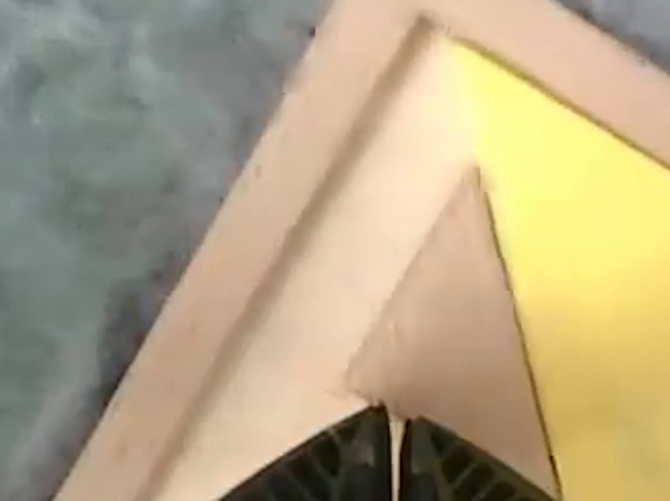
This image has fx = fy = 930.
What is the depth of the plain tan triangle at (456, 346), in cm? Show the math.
Physical size ≈ 2.4 cm
Edges: (350, 372), (518, 331)
Size in the image = √((518 - 350)² + (372 - 331)²) = 173 px
Distance = focal length · physical size / size in the image = 930 · 2.4 / 173 = 12.9 cm
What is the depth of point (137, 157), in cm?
12.9
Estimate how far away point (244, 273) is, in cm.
12.5
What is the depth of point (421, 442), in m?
0.12
